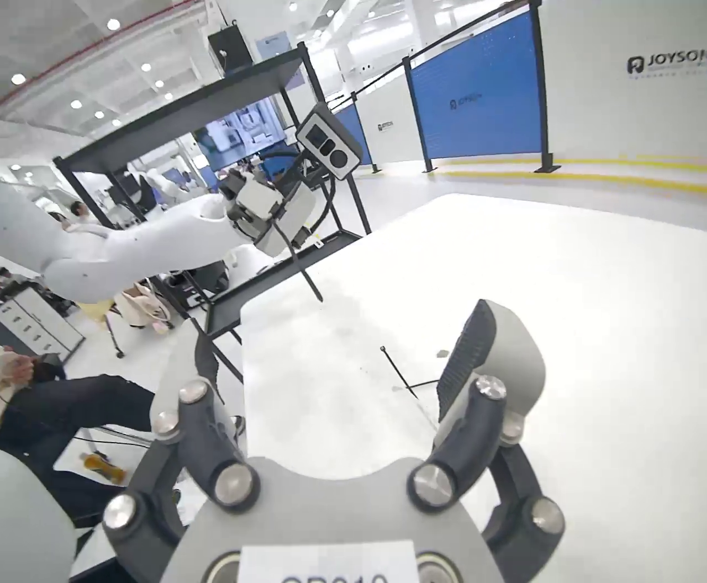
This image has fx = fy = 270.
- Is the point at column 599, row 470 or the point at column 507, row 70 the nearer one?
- the point at column 599, row 470
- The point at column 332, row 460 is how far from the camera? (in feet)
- roughly 0.8 feet
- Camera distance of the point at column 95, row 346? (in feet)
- roughly 6.1 feet
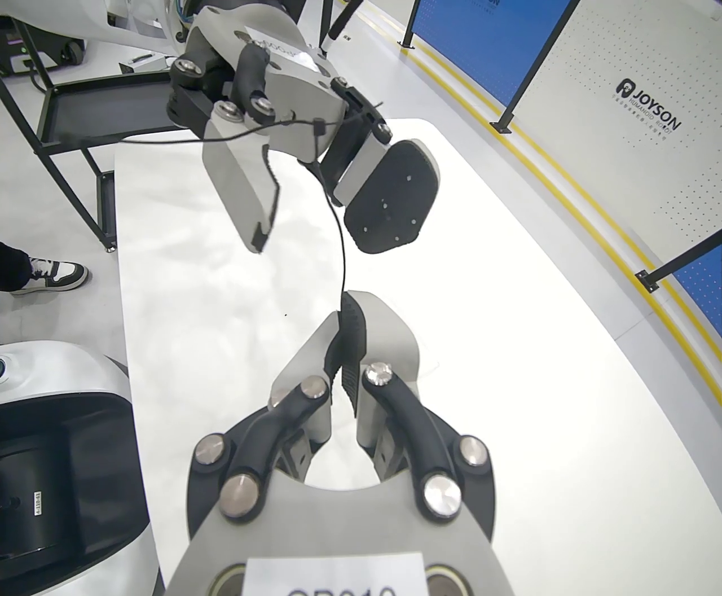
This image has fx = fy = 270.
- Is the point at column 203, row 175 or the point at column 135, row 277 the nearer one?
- the point at column 135, row 277
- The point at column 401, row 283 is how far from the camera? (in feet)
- roughly 1.2 feet
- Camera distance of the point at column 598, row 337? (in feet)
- roughly 1.2 feet
